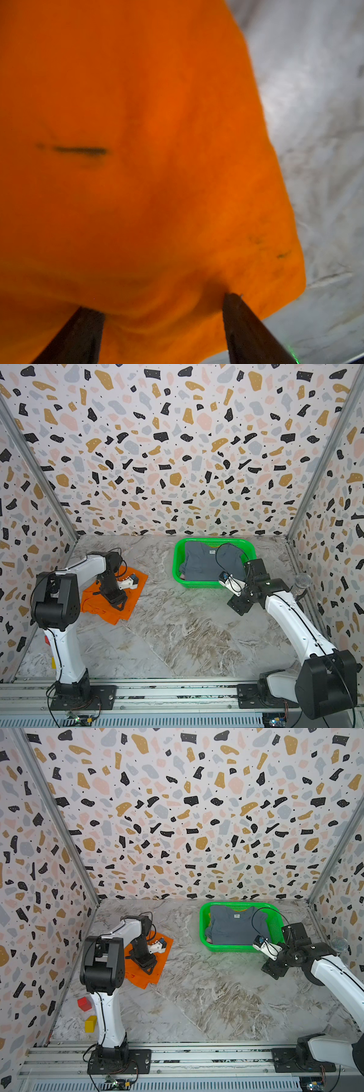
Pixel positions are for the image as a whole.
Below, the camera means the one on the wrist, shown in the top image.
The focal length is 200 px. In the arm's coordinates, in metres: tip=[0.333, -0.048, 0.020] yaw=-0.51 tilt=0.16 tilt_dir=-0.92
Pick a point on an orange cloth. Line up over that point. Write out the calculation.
Orange cloth: pixel (97, 126)
Going straight down, the gripper lands at: (164, 302)
Gap right in the picture ≈ -0.018 m
Gap up in the picture ≈ 0.076 m
Picture right, in the arm's axes = (cos(yaw), sin(yaw)) = (cos(-0.51), sin(-0.51)) = (0.873, -0.488)
Picture up, in the arm's axes = (-sin(yaw), cos(yaw)) = (0.488, 0.873)
Move = gap right × picture right + gap up × picture up = -0.018 × (0.873, -0.488) + 0.076 × (0.488, 0.873) = (0.021, 0.075) m
Target = tip + move = (0.333, -0.048) + (0.021, 0.075) = (0.354, 0.027) m
Length of the move = √(0.021² + 0.075²) = 0.078 m
Lined up before the move (within 0.02 m)? 0.078 ≥ 0.02, so no
